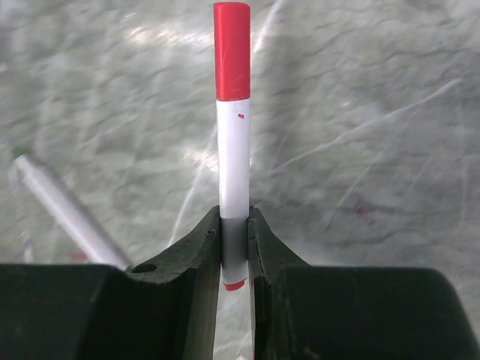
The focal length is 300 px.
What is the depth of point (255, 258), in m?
0.085
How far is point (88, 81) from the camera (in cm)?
16.6
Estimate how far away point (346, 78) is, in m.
0.133
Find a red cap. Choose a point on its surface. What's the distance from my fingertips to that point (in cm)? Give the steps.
Where the fingertips would meet: at (234, 215), depth ≈ 14.9 cm
Red cap: at (230, 15), depth ≈ 9.1 cm
Ahead = object depth − fingertip depth = 9.1 − 14.9 = -5.8 cm
Right of the fingertips ≈ 0.1 cm
Down from the fingertips ≈ -6.9 cm
Straight-line distance = √(ahead² + right² + down²) = √((-5.8)² + 0.1² + (-6.9)²) = 9.0 cm
